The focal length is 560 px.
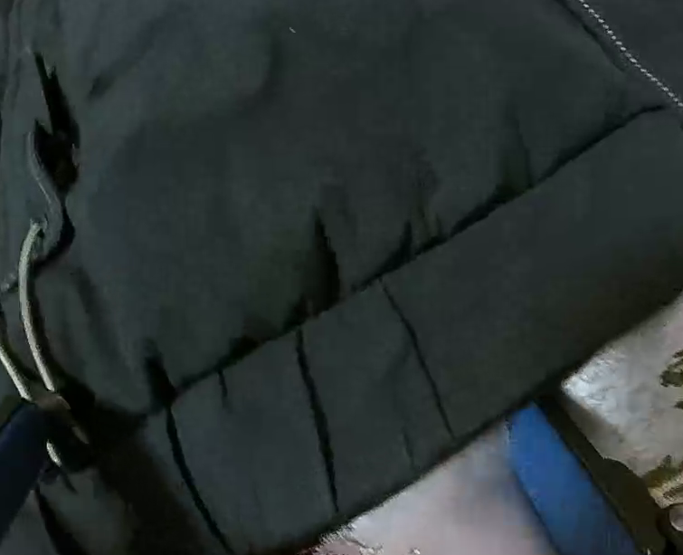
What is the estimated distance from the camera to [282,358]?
11.3 centimetres

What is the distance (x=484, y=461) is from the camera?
0.358ft

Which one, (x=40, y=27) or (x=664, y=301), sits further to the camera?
(x=40, y=27)

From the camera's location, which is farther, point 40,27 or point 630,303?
point 40,27

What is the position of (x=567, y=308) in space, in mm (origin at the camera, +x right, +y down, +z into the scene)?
(46, 7, 106)

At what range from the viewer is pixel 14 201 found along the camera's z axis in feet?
0.496

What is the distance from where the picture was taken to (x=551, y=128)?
0.121 meters

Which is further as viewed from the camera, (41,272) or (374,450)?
(41,272)

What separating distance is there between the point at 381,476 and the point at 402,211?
0.056 metres

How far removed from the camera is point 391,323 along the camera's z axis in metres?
0.112

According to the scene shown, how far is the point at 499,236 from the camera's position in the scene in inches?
4.51

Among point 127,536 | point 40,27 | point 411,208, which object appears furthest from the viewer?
point 40,27

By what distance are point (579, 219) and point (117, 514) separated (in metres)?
0.116

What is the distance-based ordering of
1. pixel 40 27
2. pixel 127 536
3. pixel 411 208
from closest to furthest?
pixel 127 536
pixel 411 208
pixel 40 27

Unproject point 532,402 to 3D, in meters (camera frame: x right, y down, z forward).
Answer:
(0.038, 0.025, 0.104)

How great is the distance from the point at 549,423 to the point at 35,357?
0.112 meters

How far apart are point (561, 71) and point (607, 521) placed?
100mm

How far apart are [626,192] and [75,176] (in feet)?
0.459

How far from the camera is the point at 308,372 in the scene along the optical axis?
111 mm

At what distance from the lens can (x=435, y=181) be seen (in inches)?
4.85

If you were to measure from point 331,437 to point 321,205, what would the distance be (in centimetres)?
5.0

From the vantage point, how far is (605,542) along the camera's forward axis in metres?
0.074

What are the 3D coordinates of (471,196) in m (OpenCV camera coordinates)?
(0.029, -0.017, 0.120)
